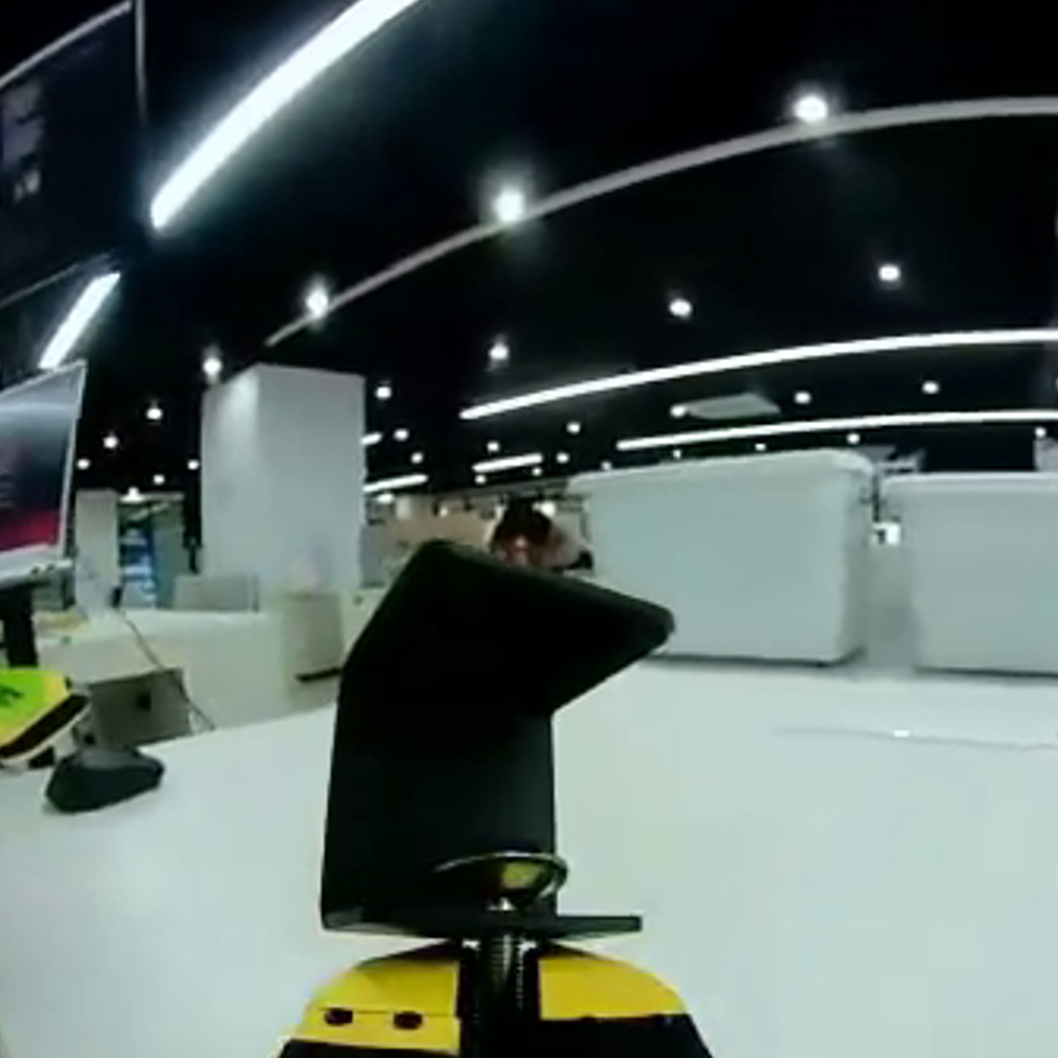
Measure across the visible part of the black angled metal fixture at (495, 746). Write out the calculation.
Actual size ≈ 5.9 cm
Edge pixels: (473, 937), (516, 568)
Size in the image = √((516 - 473)² + (937 - 568)²) = 371 px
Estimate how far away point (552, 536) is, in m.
4.195
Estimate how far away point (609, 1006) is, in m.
0.080
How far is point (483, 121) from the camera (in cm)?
236.3
